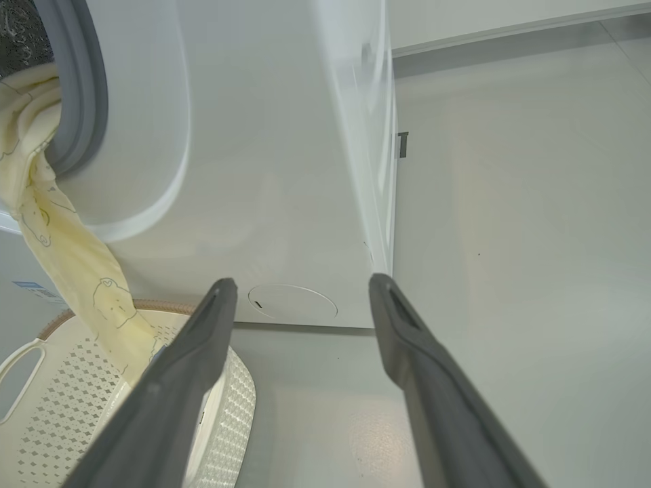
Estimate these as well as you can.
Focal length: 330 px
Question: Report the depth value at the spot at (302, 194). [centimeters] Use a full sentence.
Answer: In this image, the depth of the spot at (302, 194) is roughly 23.7 cm.

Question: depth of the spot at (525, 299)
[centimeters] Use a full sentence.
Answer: The spot at (525, 299) lies at roughly 40.9 cm from the camera.

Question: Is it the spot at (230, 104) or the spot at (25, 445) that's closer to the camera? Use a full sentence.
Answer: Looking at the spot at (230, 104) and the spot at (25, 445), the camera sits closer to the spot at (230, 104).

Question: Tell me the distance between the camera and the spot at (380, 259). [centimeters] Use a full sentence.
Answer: The scene depth at the spot at (380, 259) is 32.9 cm.

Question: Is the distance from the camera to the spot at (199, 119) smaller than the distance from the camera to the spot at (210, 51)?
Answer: No

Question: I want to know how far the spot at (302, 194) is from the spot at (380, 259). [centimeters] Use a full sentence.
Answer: The segment joining the spot at (302, 194) and the spot at (380, 259) has a length of 12.6 cm.

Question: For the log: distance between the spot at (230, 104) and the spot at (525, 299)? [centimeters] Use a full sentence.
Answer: The direct distance between the spot at (230, 104) and the spot at (525, 299) works out to 39.5 cm.

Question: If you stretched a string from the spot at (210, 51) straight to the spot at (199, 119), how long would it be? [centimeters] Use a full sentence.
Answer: The distance of the spot at (210, 51) from the spot at (199, 119) is about 4.4 cm.

